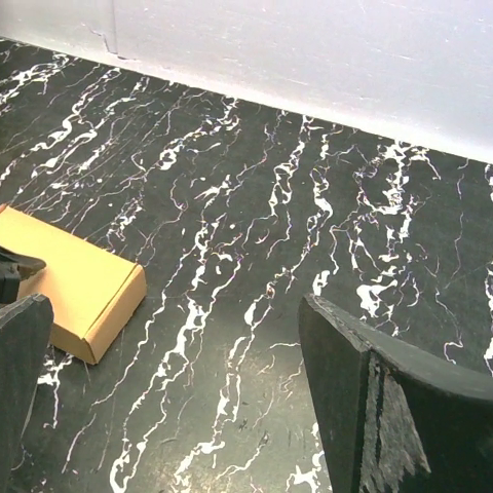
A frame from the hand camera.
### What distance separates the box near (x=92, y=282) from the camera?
423 millimetres

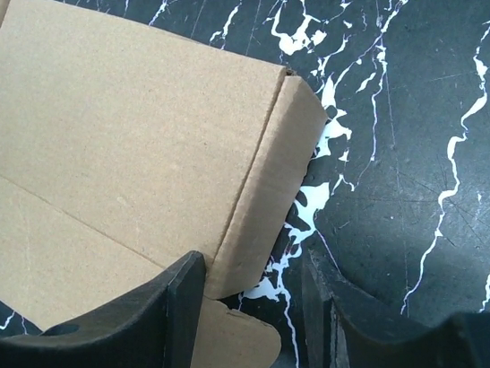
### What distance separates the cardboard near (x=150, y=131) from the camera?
163 millimetres

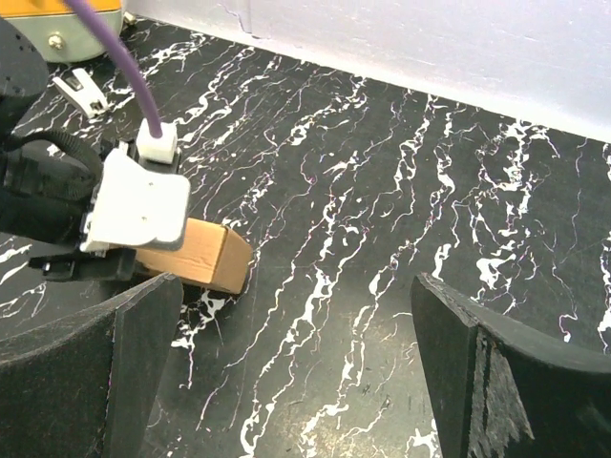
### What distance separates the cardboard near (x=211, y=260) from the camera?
352 millimetres

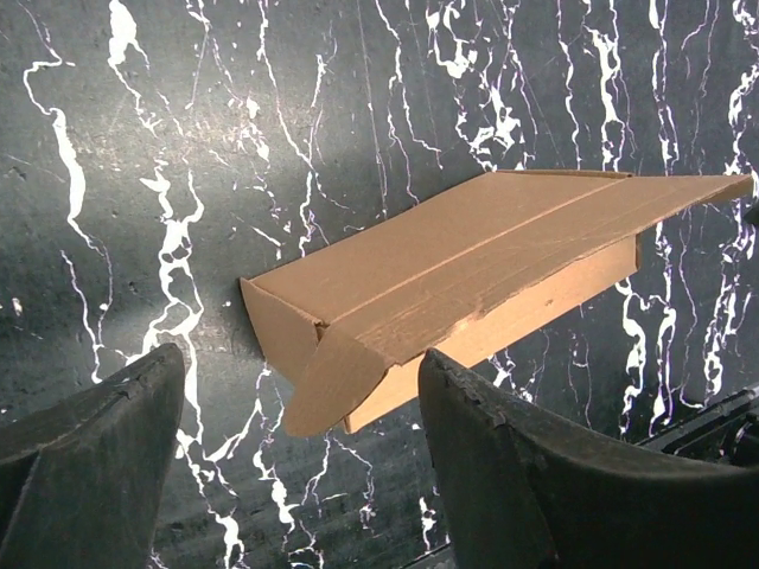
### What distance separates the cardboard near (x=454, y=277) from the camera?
187 millimetres

